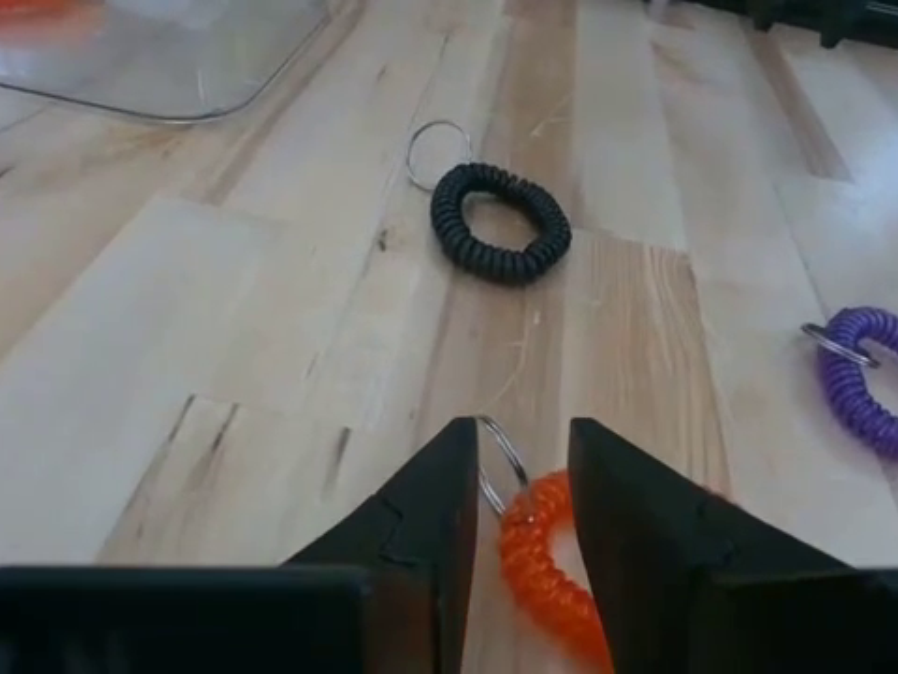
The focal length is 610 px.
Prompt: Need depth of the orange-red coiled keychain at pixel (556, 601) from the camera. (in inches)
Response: 4.5 inches.

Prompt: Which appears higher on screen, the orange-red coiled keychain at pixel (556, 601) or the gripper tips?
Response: The gripper tips.

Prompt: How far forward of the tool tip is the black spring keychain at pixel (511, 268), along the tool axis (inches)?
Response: 3.1 inches.

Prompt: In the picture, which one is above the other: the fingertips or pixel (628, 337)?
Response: Pixel (628, 337).

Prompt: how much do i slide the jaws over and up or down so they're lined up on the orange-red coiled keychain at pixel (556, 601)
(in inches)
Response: 0.2 inches to the right, 1.2 inches down.

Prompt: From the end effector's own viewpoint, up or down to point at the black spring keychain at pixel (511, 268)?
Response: Up.

